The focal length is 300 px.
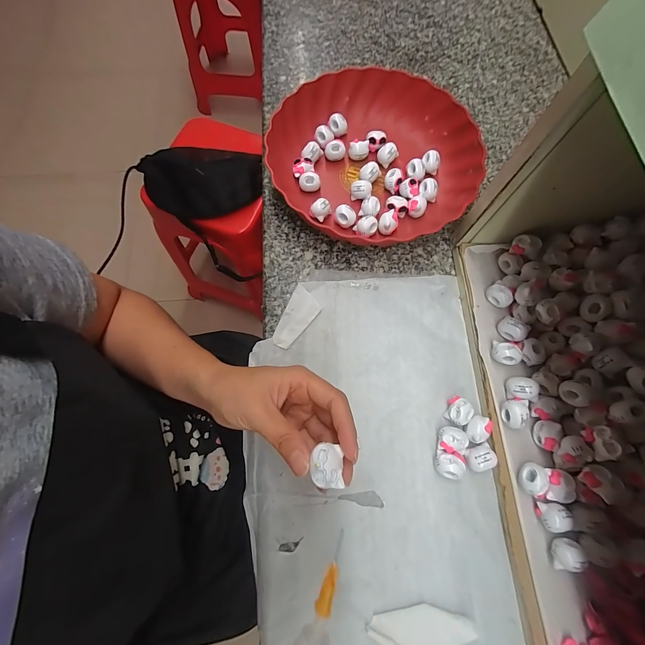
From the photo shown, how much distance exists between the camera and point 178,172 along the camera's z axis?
0.64m

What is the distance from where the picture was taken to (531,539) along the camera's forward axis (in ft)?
0.84

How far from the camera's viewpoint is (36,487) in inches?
6.50

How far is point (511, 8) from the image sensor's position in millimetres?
500

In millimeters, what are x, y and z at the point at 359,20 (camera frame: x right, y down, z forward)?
(59, -490, 483)

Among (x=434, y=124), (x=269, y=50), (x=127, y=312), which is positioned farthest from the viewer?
(x=269, y=50)

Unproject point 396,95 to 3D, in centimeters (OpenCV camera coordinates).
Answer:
(9.7, -29.9, 39.1)

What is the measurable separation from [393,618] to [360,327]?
0.25 meters

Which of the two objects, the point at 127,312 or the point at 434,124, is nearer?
the point at 127,312

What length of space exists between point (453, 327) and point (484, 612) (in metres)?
0.24

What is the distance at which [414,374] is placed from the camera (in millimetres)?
304

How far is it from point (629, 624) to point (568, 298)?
26.0 cm

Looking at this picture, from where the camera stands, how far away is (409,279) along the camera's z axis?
327 millimetres

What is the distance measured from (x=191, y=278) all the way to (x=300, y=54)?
741mm

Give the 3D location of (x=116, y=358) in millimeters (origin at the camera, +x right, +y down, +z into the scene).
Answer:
(-198, 34, 286)

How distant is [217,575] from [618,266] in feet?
1.66

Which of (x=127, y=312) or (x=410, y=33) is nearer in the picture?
(x=127, y=312)

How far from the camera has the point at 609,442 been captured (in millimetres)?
231

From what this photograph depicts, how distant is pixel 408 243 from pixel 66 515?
0.37m

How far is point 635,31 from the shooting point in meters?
0.14

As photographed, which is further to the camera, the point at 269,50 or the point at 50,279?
the point at 269,50

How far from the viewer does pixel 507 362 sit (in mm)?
286

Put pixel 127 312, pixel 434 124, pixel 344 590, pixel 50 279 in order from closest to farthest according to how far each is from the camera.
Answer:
1. pixel 50 279
2. pixel 344 590
3. pixel 127 312
4. pixel 434 124
